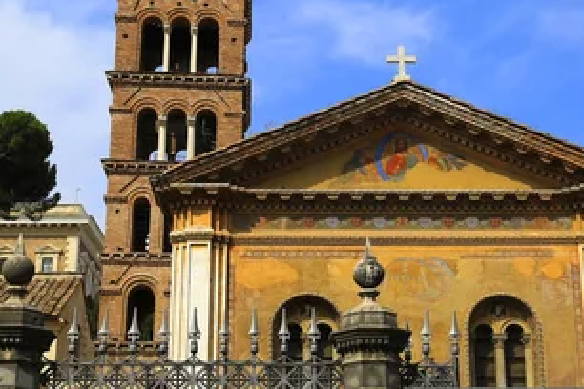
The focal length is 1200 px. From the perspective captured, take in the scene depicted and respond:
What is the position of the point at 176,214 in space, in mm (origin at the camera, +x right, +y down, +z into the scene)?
(-2741, 475, 28544)

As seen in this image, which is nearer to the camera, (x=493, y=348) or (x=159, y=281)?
(x=493, y=348)

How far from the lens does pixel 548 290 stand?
27897 millimetres

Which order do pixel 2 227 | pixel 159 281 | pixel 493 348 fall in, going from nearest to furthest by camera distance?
pixel 493 348, pixel 159 281, pixel 2 227

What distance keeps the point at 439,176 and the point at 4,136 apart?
31.8 m

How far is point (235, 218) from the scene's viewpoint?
28565 millimetres

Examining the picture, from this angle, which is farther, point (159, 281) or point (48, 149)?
point (48, 149)

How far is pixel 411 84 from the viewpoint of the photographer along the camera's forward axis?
29.2m

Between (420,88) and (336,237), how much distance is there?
4259mm

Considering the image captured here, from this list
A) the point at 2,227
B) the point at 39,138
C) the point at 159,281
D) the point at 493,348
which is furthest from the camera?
the point at 2,227

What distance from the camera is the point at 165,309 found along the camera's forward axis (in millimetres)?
41558

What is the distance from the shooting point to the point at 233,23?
44.9 m

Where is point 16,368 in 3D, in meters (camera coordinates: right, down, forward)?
(-2.77, 1.76, 12.16)

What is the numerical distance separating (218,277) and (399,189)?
15.7ft

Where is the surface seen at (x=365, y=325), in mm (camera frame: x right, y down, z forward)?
(737, 1310, 11995)

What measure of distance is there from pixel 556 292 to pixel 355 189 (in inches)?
208

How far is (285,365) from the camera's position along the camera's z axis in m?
12.1

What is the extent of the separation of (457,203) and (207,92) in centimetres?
1775

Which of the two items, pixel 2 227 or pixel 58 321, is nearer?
pixel 58 321

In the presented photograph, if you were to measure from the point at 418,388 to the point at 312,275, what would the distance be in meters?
15.8

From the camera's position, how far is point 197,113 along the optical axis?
4399 cm

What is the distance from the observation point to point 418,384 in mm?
12277

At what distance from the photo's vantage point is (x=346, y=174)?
28.9m
